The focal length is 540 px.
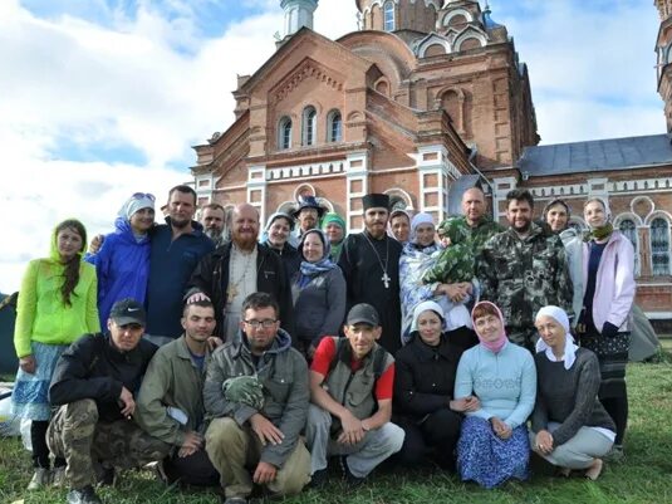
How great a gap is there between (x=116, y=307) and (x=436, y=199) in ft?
45.6

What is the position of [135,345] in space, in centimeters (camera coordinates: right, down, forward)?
(-136, 63, 366)

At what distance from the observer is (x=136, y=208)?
14.5 feet

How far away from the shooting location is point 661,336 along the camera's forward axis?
58.6 feet

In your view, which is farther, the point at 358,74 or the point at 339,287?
the point at 358,74

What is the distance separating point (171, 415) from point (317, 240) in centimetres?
175

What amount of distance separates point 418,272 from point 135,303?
2.21 meters

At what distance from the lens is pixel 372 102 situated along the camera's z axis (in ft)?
58.6

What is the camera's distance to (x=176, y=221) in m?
4.44

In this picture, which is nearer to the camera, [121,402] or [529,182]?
[121,402]

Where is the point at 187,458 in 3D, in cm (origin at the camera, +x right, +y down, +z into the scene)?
(-95, 131, 346)

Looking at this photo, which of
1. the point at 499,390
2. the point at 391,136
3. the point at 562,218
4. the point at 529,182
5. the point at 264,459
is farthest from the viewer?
the point at 529,182

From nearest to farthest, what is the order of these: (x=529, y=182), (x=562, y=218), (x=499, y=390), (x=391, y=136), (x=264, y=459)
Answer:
(x=264, y=459) → (x=499, y=390) → (x=562, y=218) → (x=391, y=136) → (x=529, y=182)

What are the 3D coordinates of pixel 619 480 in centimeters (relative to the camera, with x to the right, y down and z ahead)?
(197, 159, 381)

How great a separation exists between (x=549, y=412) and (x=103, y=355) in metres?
3.17

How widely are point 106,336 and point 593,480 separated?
3.52m

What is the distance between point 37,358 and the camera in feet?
12.8

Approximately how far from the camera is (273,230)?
469 cm

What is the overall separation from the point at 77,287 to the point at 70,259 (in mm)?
213

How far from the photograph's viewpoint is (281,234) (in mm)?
4694

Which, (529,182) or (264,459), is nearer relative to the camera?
(264,459)

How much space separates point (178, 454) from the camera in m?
3.49

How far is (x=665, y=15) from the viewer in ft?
75.3
